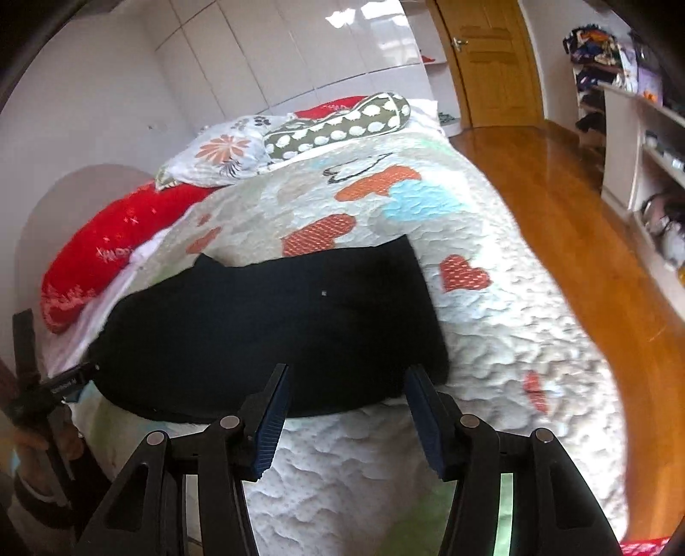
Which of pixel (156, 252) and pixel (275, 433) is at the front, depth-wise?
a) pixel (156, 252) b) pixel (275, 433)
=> b
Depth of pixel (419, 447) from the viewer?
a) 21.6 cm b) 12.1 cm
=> b
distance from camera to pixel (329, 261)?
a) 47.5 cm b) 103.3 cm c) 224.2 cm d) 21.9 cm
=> d
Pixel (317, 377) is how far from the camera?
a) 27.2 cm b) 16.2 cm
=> b
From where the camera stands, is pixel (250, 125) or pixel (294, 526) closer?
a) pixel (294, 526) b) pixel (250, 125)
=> a
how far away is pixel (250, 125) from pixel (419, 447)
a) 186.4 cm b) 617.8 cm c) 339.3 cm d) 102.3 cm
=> d
